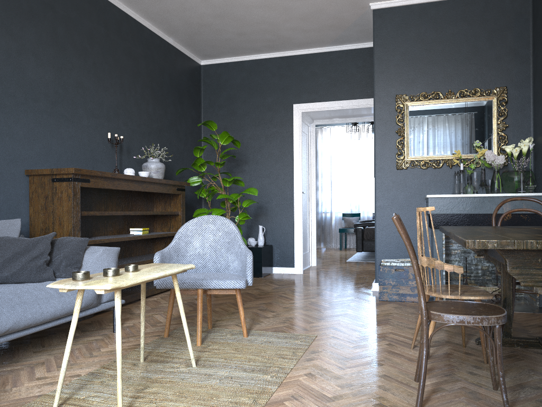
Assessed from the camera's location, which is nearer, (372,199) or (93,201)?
(93,201)

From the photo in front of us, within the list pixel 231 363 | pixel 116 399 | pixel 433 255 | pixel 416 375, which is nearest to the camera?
pixel 116 399

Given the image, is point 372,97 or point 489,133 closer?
point 489,133

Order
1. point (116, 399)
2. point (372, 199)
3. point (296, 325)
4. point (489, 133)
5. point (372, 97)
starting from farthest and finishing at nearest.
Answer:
point (372, 199), point (372, 97), point (489, 133), point (296, 325), point (116, 399)

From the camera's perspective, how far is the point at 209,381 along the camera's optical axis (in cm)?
229

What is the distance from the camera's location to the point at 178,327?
11.1ft

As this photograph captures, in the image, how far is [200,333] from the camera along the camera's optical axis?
9.57 feet

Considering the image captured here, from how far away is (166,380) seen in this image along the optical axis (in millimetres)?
2315

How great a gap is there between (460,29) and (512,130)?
1134 millimetres

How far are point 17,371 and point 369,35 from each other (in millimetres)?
5154

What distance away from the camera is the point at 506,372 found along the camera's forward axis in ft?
7.87

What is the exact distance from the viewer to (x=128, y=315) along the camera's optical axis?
3.80 metres

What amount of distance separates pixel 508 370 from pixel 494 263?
690 millimetres

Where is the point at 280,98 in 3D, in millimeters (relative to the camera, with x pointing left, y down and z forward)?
(-133, -1527, 6397)

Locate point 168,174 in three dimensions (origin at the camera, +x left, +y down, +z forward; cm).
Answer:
(127, -45, 579)

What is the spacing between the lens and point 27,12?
3.68 m

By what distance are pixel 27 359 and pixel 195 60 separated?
4.86 meters

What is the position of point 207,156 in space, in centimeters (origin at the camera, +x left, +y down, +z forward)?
(90, -78, 671)

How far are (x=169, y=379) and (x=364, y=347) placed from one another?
119 cm

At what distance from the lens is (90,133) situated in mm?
4389

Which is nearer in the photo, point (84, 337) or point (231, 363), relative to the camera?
point (231, 363)

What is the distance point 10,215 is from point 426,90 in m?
3.96

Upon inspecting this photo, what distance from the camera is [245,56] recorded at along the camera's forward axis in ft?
21.4
